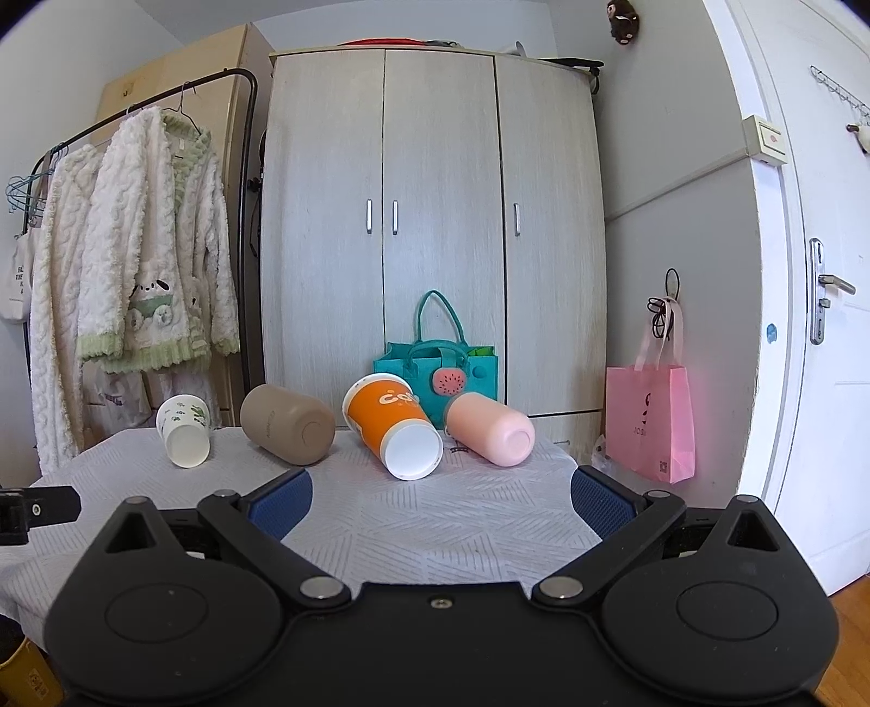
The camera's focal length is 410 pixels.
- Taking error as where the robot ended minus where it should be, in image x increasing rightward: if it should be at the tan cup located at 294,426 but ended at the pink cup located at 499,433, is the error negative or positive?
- Positive
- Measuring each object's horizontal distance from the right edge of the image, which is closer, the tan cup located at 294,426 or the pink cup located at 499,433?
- The pink cup
